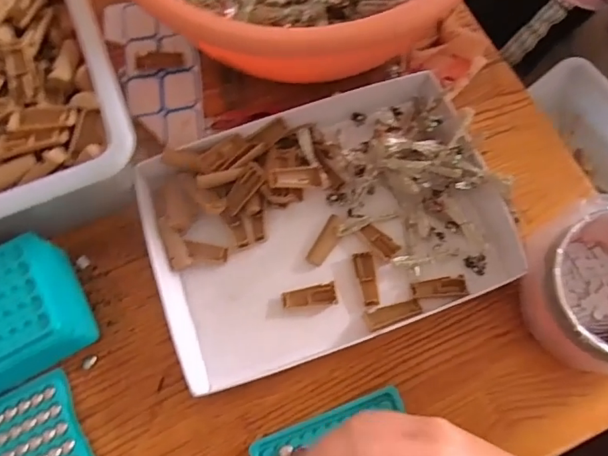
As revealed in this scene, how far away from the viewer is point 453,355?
42.1cm

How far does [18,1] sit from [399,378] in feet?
1.48

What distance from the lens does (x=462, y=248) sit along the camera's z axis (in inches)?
17.19

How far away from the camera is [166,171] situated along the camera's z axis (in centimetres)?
45.3

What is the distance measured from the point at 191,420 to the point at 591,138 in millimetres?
732

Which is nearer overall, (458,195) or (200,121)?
(458,195)

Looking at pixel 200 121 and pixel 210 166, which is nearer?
pixel 210 166

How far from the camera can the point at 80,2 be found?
427mm

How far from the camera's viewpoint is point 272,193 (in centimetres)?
44.9

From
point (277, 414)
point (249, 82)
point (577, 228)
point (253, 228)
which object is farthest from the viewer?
point (249, 82)

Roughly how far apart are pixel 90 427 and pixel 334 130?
0.34m

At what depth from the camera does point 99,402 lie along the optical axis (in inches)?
16.92

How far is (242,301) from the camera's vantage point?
43.9 cm

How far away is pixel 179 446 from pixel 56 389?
0.383 feet

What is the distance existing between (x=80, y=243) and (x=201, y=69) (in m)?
0.22

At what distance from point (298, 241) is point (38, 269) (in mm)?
217

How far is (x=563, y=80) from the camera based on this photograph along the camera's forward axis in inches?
29.51

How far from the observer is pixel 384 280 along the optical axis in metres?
0.43

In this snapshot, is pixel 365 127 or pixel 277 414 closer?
pixel 277 414

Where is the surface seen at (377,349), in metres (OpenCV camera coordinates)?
(0.064, 0.105, 0.423)

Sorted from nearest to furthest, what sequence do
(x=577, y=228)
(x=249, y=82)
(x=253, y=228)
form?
1. (x=577, y=228)
2. (x=253, y=228)
3. (x=249, y=82)

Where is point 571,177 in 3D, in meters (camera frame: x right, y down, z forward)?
(0.259, -0.049, 0.463)

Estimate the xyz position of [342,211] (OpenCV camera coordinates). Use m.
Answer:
(0.036, -0.015, 0.457)
